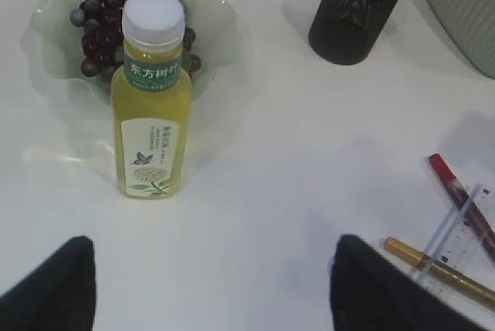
Seen from the wrist camera, the bottle at pixel column 151, row 107 is offset from the fingertips by 4.3 cm to the left.
To be level with the bottle at pixel column 151, row 107, the gripper must still advance 23.5 cm.
